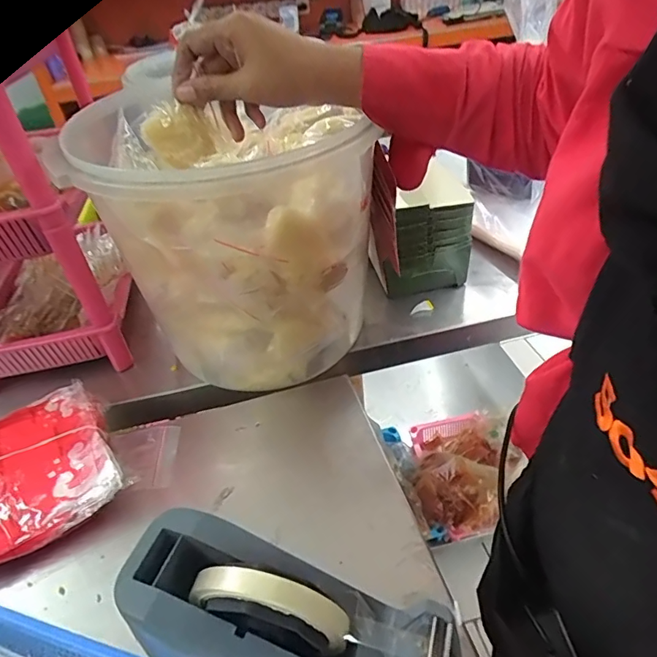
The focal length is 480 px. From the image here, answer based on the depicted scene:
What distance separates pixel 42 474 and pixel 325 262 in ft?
1.02

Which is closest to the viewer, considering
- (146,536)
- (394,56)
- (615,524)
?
(615,524)

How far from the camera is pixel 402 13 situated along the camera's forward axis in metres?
2.38

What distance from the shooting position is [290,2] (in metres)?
2.42

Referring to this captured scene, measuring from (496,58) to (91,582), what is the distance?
1.730 ft

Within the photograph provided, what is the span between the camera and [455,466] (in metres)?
1.04

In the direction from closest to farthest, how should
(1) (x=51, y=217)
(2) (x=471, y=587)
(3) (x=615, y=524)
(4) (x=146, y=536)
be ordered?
(3) (x=615, y=524) < (4) (x=146, y=536) < (1) (x=51, y=217) < (2) (x=471, y=587)

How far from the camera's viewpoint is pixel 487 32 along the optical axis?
216.2cm

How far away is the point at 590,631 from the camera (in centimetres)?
30.3

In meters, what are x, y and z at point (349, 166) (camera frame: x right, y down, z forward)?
(0.017, -0.137, 0.403)

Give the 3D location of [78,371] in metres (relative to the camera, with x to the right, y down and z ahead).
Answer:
(-0.291, 0.050, 0.555)

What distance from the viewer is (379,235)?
562 mm

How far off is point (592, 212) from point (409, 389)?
1.07 metres

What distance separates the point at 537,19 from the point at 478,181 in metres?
0.21

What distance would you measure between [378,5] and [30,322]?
248.1 centimetres

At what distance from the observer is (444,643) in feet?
0.80

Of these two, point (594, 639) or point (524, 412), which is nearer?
point (594, 639)

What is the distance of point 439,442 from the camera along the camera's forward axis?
3.826 feet

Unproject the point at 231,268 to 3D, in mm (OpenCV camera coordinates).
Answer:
(-83, -52, 408)

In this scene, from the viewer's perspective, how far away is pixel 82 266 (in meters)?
0.51

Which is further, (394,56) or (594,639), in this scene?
(394,56)

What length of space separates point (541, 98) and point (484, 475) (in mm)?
821
